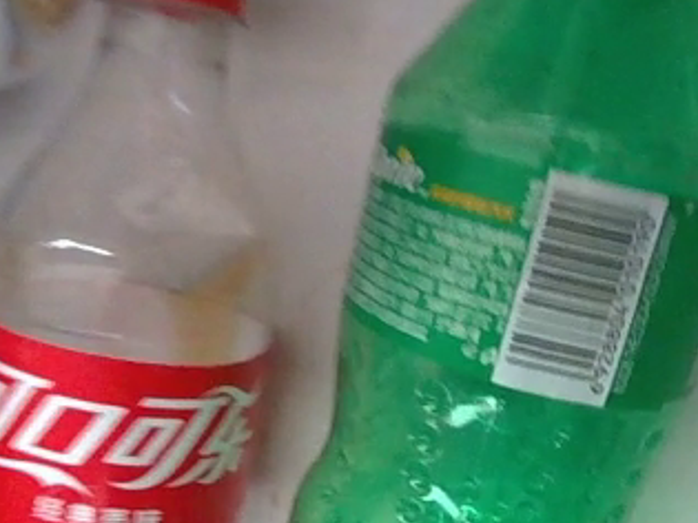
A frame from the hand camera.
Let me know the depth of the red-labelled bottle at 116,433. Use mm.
About 163 millimeters
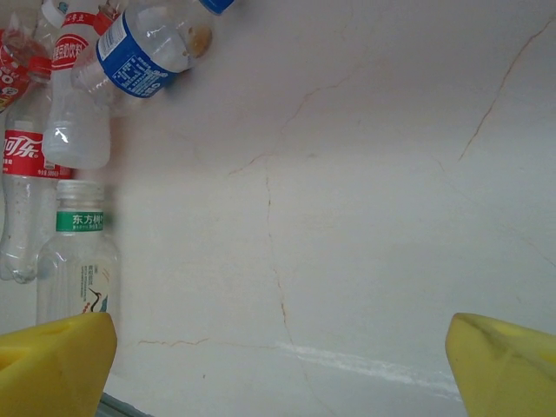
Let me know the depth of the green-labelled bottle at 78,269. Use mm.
About 306 millimeters
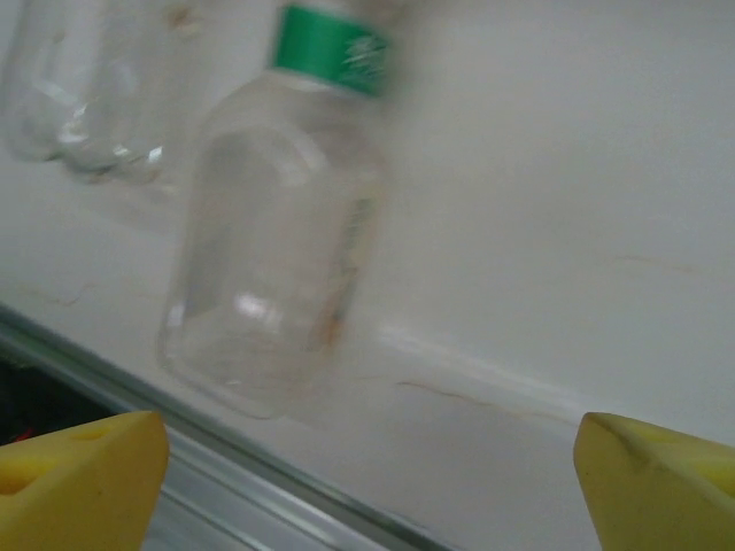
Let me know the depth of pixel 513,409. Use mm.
About 177 millimeters
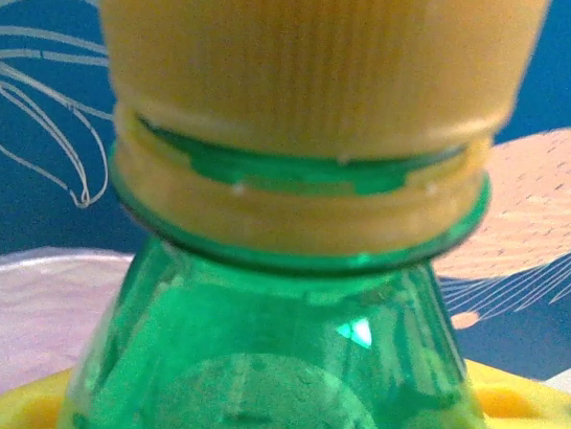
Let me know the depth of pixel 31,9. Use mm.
About 202 millimeters
